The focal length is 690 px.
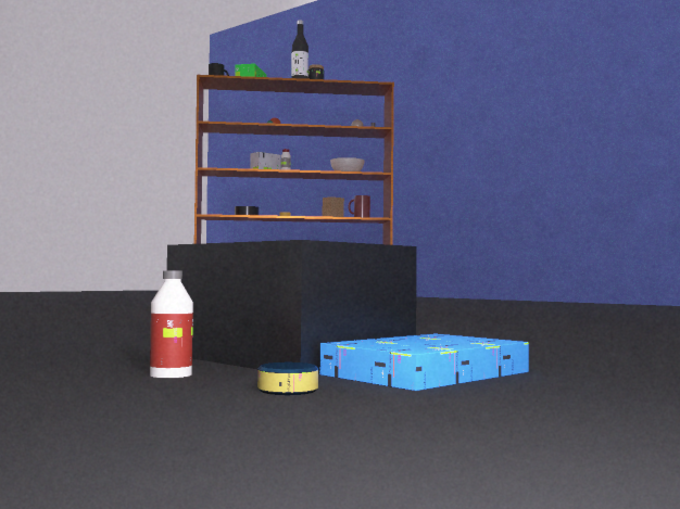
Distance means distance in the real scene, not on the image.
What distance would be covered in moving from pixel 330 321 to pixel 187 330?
0.235m

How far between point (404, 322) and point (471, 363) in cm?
24.6

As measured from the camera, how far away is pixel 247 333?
1212 mm

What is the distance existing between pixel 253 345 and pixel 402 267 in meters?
0.316

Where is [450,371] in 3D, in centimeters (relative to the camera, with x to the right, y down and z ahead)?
(16.5, 17.6, 104.0)

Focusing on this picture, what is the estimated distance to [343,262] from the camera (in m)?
1.189

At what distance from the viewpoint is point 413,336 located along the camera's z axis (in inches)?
49.79

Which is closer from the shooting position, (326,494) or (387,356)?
(326,494)

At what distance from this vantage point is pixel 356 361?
1.071 metres

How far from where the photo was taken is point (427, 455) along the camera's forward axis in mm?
635

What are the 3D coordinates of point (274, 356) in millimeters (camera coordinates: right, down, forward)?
(-110, 171, 1160)

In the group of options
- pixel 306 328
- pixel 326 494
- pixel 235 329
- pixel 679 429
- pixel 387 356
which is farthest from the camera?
pixel 235 329

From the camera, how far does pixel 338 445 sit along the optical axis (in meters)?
0.668

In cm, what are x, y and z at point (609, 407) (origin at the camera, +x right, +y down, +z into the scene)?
(34.2, 19.4, 87.7)

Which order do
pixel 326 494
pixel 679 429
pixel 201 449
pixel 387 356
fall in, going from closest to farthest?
pixel 326 494, pixel 201 449, pixel 679 429, pixel 387 356

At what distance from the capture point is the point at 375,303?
4.090ft

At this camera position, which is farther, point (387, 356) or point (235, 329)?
point (235, 329)

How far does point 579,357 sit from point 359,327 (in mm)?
504

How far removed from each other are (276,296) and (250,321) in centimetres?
8.2

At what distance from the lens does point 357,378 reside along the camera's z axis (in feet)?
3.506

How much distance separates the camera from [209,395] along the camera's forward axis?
931mm

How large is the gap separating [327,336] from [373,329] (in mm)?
115
